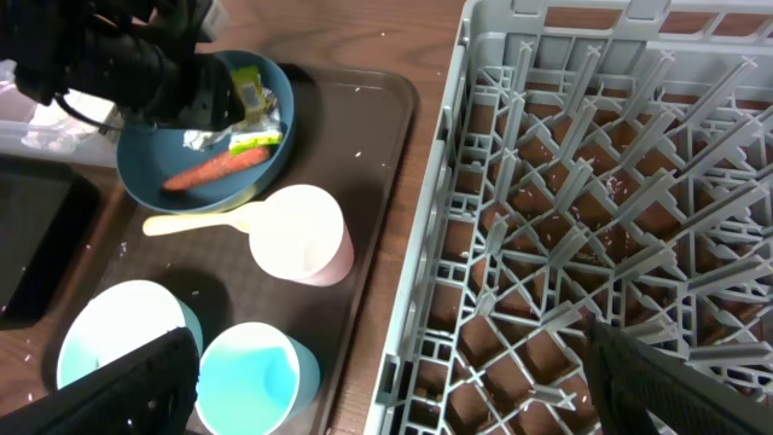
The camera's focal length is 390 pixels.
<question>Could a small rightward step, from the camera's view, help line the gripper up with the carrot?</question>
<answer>no</answer>
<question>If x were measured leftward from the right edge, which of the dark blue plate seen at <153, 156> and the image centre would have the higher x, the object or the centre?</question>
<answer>the object</answer>
